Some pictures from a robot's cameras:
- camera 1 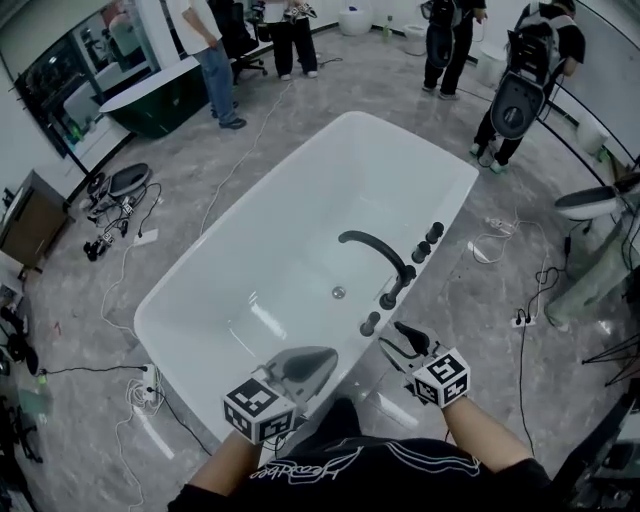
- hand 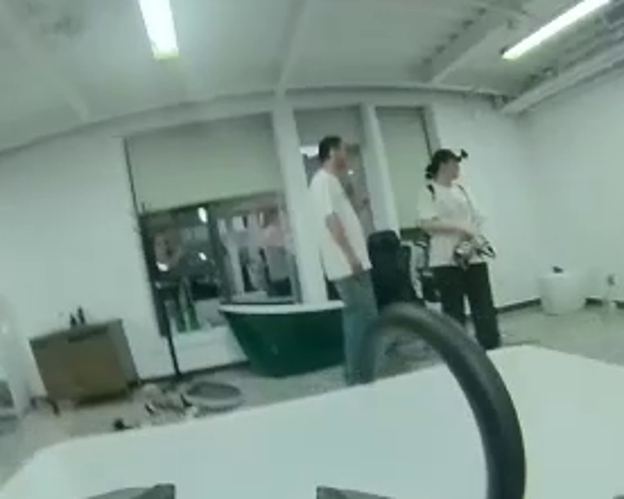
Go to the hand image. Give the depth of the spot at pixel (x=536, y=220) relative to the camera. 411 centimeters
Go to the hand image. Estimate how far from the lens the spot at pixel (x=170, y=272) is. 316 centimeters
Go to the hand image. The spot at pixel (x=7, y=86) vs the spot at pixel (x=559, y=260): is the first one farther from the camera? nope
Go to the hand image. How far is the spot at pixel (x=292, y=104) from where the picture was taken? 355 centimeters
